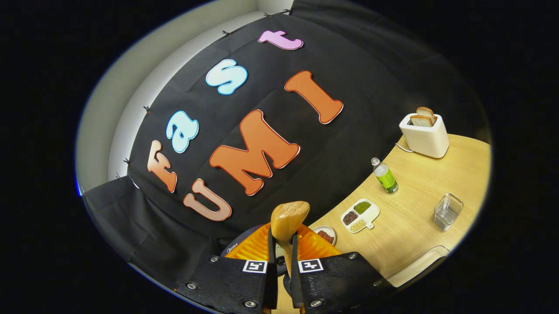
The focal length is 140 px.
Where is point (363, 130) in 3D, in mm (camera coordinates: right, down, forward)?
(427, -174, 621)

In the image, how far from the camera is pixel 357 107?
1.929 ft

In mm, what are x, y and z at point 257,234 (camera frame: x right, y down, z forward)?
(-20, 74, 105)

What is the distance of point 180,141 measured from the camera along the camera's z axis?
61.0 cm

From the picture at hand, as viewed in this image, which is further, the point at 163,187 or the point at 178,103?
the point at 163,187

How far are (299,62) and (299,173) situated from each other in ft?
2.103

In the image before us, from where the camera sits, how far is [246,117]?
59.0cm

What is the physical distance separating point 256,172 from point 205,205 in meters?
0.425

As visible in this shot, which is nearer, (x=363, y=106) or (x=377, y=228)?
(x=377, y=228)

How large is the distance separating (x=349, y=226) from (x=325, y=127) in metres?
0.525

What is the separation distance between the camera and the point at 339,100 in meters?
0.581

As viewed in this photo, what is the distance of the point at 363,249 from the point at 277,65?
972 mm

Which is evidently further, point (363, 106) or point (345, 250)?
point (363, 106)

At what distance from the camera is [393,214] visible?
14.12 inches

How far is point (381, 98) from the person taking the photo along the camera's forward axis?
1.840ft

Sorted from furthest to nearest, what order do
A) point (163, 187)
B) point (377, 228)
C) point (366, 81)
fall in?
point (163, 187)
point (366, 81)
point (377, 228)

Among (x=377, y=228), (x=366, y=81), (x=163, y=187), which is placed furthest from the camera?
(x=163, y=187)

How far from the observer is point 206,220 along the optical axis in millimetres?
806

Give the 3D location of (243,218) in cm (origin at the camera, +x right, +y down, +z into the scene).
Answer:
(-22.0, 39.0, 73.7)

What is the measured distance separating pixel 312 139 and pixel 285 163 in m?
0.181

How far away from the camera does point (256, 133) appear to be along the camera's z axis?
1.993 ft

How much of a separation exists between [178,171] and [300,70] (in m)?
0.895

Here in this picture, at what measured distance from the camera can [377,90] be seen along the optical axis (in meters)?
0.549
